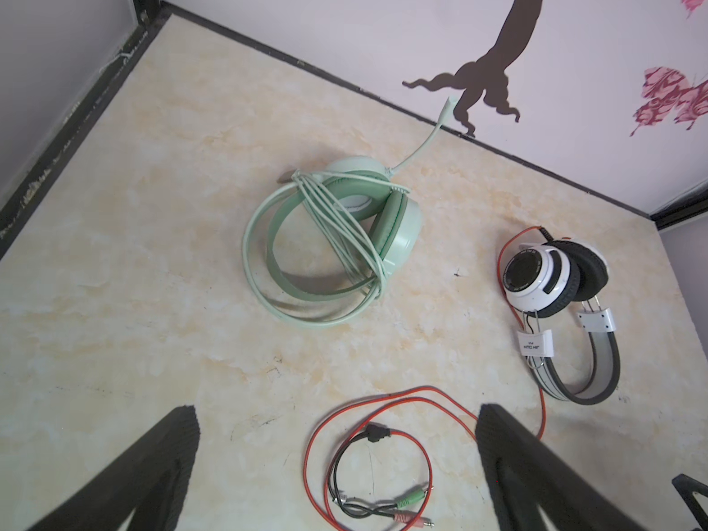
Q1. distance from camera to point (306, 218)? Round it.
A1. about 42 centimetres

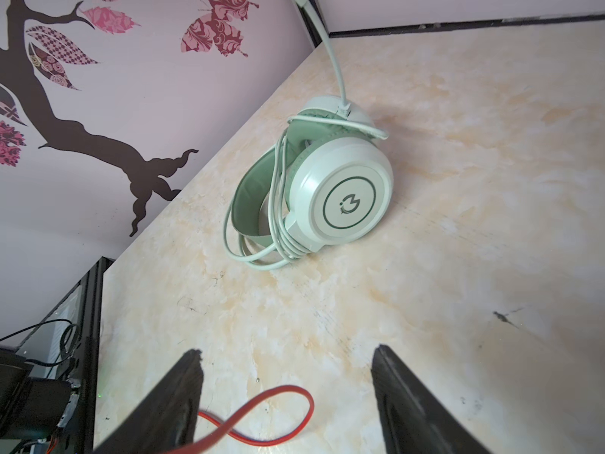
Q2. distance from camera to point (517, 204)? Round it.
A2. about 22 centimetres

